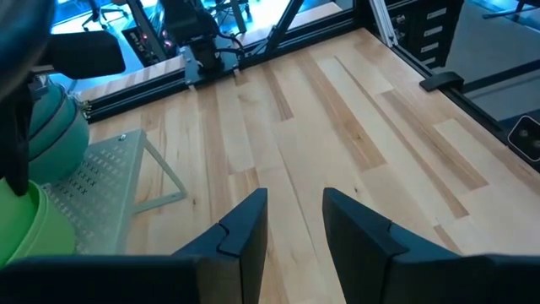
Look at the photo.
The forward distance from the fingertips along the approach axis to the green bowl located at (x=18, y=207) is 7 cm.
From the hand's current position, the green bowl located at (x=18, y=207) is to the left.
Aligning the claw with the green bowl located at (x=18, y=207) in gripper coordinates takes 19 cm to the left and 4 cm down.
